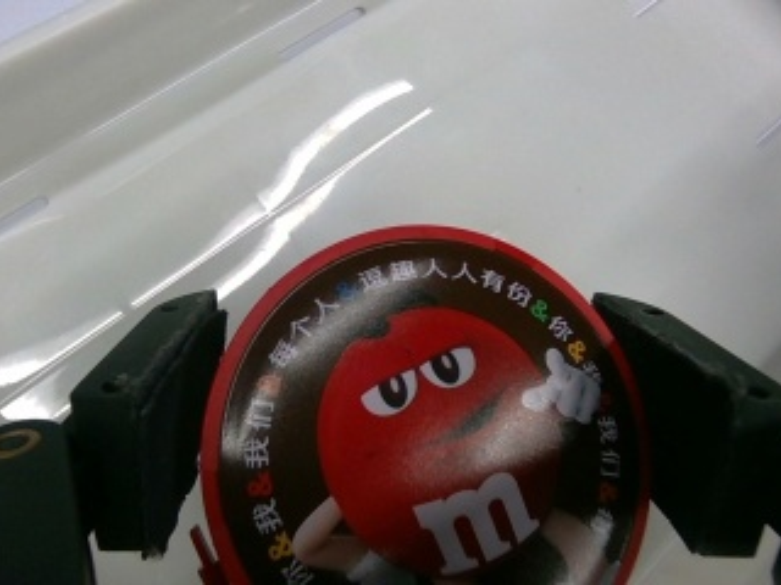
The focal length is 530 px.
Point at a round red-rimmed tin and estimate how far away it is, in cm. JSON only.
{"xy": [425, 442], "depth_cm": 6.8}
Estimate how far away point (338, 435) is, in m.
0.07
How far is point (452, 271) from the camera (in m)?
0.07
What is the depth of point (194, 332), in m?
0.08
